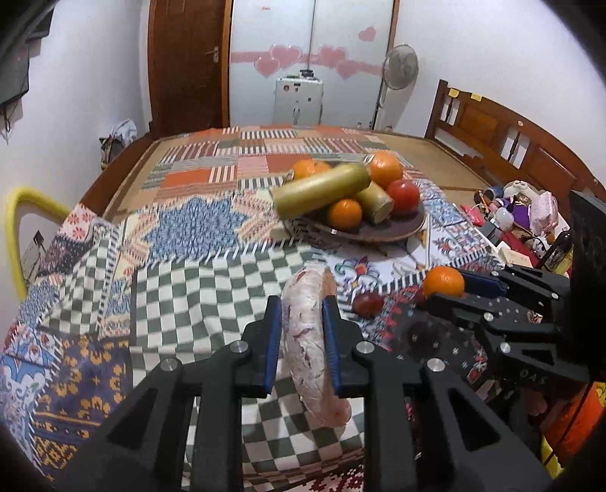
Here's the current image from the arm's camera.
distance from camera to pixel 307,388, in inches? The camera is 3.8in from pixel 307,388.
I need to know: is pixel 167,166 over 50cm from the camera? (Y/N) Y
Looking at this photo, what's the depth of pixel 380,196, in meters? That's 0.261m.
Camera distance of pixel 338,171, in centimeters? Maybe 23.8cm.
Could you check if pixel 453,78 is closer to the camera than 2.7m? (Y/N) Y
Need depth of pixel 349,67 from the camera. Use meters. Roughly 1.663m from the viewpoint.
